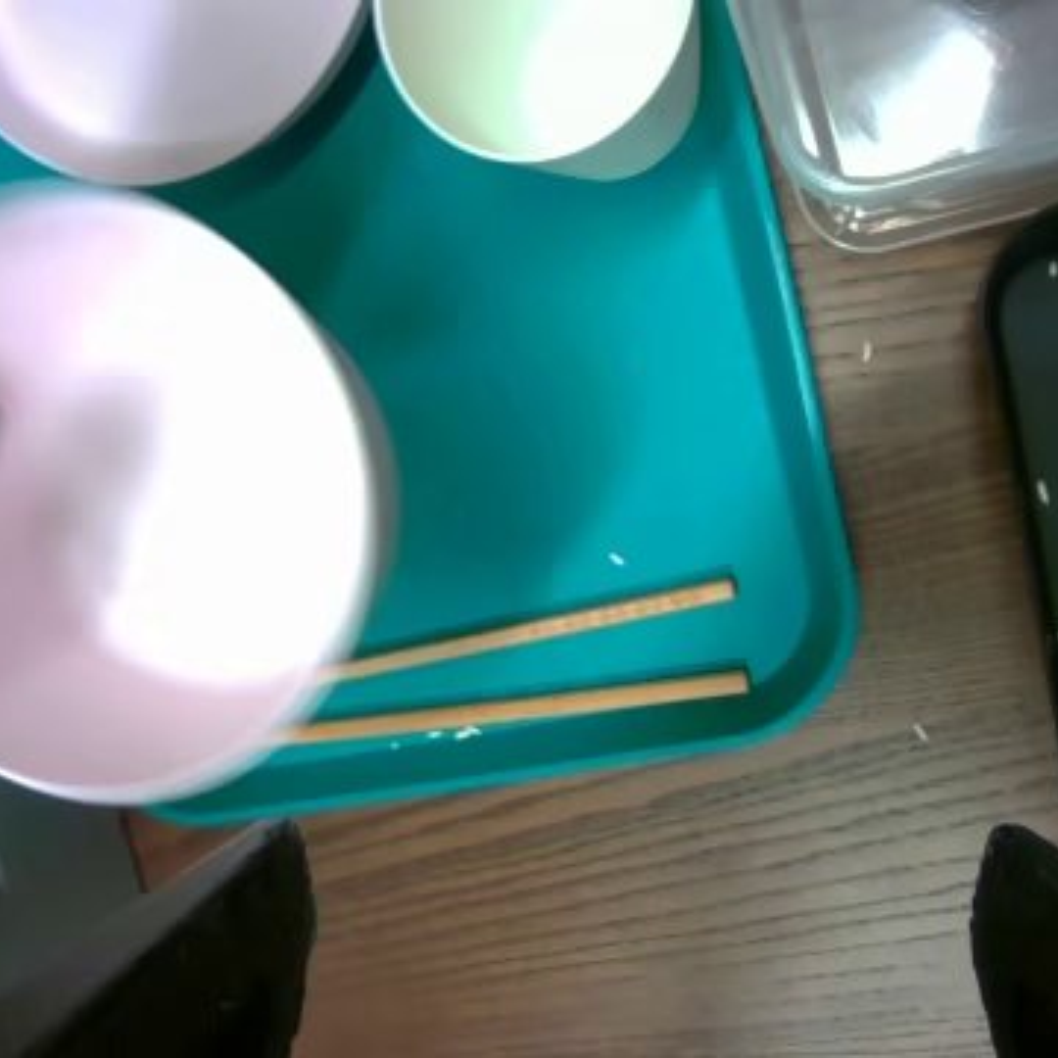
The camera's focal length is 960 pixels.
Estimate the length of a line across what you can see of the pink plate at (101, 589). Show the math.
True size ≈ 13.0 cm
Opposite edges: (32, 784), (182, 216)
Size in pixels = √((182 − 32)² + (784 − 216)²) = 587 px
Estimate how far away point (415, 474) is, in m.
0.337
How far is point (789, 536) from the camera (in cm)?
31.0
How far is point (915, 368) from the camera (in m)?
0.294
